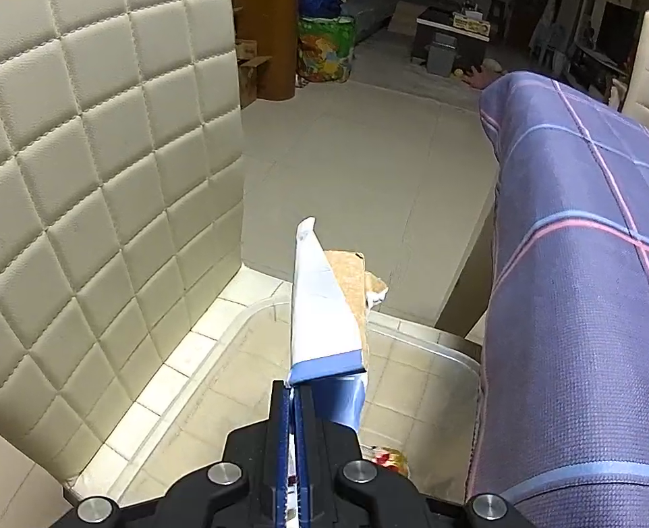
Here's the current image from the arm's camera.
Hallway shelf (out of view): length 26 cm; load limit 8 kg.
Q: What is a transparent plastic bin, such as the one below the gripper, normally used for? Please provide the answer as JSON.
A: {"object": "transparent plastic bin", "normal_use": "holding or storing items"}
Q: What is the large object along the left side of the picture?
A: A cream, quilted padded panel
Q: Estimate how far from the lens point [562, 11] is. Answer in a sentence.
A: I'd say 400.0 cm.
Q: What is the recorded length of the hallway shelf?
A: 26 cm
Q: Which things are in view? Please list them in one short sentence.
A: The view includes a black and blue gripper, a torn white, blue and brown piece of packaging, a clear bin, a cream quilted panel, a purple-blue striped fabric surface and a colourful bag on the floor.
